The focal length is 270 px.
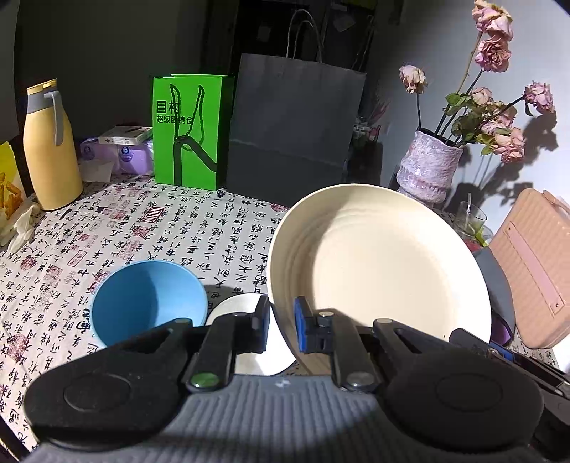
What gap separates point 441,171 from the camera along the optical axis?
0.520 metres

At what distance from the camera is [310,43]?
3.204 meters

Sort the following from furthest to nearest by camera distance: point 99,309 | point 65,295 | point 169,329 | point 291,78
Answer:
point 291,78, point 65,295, point 99,309, point 169,329

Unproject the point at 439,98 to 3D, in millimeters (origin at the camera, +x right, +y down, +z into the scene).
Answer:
(815, -729, 1078)

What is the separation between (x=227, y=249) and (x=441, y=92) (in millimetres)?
1335

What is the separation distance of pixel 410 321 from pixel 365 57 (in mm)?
3181

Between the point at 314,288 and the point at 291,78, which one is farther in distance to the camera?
the point at 291,78

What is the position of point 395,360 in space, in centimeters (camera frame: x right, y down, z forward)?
(3.2, 3.6, 6.7)

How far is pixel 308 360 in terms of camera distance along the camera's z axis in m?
0.140

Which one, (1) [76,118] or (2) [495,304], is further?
(1) [76,118]

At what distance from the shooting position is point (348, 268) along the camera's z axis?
211 mm

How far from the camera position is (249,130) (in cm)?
54.6

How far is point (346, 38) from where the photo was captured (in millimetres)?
2318

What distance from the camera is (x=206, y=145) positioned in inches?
22.55

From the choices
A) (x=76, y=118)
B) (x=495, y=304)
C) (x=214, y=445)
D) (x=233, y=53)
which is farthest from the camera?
(x=233, y=53)

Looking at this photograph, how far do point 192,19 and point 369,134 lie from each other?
7.907 ft

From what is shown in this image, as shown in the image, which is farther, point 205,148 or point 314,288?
point 205,148

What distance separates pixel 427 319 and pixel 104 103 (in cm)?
335.1

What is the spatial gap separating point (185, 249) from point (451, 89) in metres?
1.334

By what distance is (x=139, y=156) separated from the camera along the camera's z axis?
2.025ft

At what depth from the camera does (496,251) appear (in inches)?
19.50

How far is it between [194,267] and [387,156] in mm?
1710

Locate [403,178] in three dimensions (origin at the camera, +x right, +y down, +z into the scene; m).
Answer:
(0.291, -0.144, 0.593)
